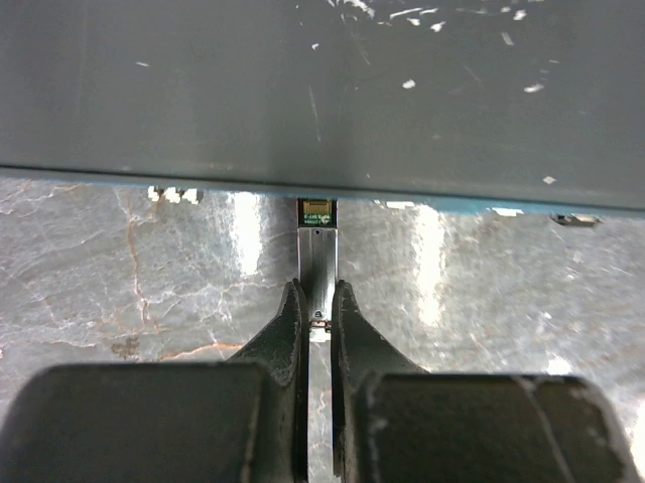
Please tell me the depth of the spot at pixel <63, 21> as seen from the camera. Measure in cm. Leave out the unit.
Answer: 8.8
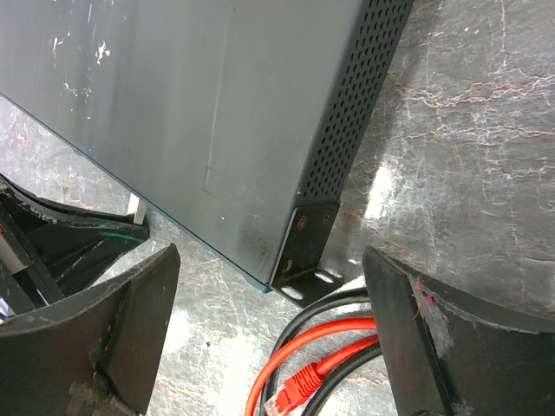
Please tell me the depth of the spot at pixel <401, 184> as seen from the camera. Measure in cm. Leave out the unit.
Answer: 16.3
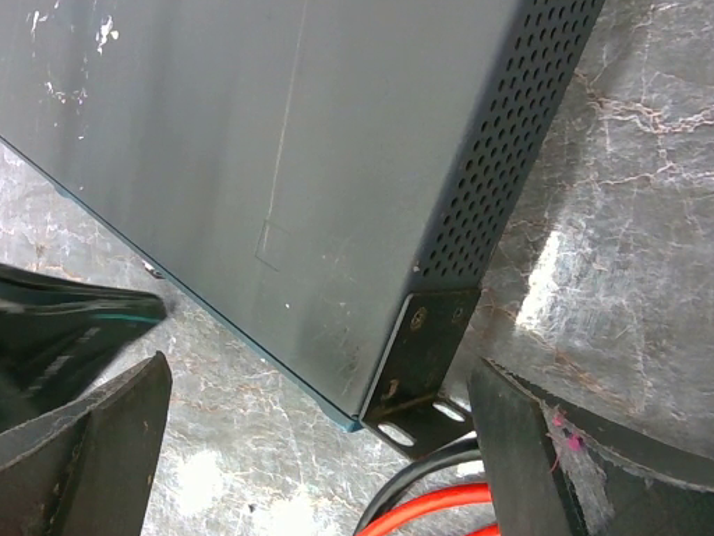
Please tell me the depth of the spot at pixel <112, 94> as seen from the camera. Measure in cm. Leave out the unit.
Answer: 24.1
